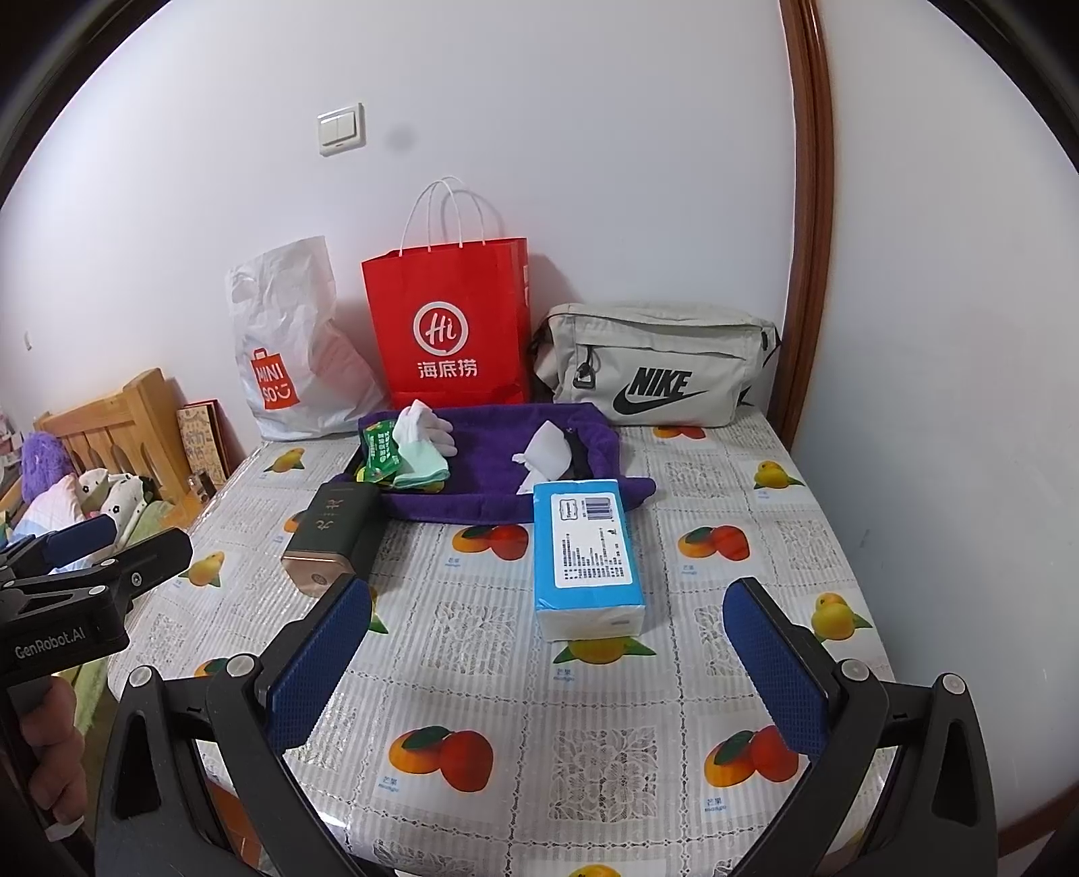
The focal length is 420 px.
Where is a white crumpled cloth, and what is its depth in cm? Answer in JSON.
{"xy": [548, 453], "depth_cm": 49.4}
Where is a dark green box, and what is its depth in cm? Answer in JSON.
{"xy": [331, 533], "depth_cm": 37.0}
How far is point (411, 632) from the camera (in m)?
0.352
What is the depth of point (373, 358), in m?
0.716
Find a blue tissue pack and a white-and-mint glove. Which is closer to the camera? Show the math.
Blue tissue pack: pixel (585, 557), depth ≈ 35.1 cm
White-and-mint glove: pixel (425, 446), depth ≈ 50.2 cm
Depths: 35.1 < 50.2
Closer: blue tissue pack
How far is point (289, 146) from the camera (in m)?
0.483
